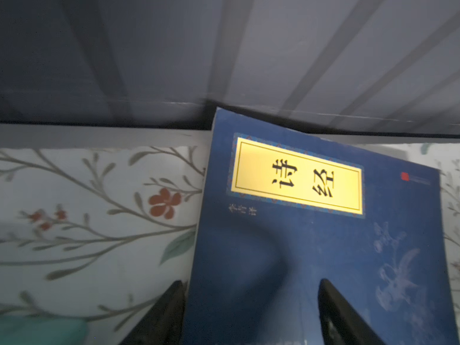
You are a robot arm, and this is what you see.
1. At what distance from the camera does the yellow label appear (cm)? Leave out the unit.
11.9
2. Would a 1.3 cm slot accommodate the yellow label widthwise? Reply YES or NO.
NO
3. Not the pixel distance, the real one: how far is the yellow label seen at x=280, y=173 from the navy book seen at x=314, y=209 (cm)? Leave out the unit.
2.9
